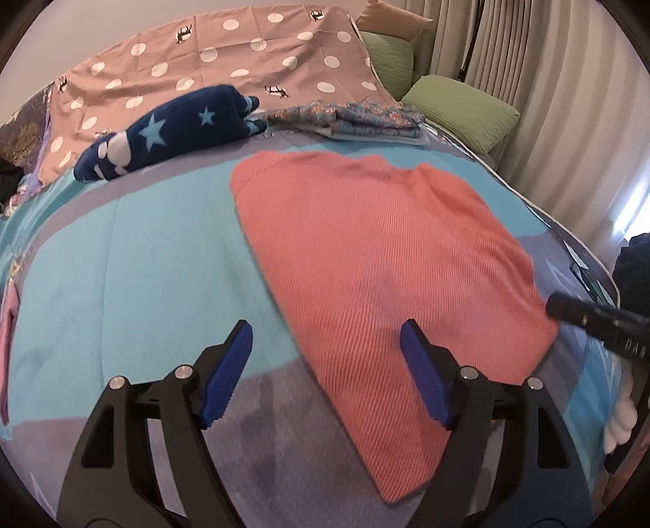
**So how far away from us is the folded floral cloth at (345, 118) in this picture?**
roughly 33.7 centimeters

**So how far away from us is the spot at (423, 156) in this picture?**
roughly 40.3 centimeters

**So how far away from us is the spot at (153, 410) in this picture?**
roughly 5.0 centimeters

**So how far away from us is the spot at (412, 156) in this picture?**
roughly 37.7 centimeters

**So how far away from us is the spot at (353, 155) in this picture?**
roughly 33.2 centimeters

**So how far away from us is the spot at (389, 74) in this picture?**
roughly 98.3 centimeters

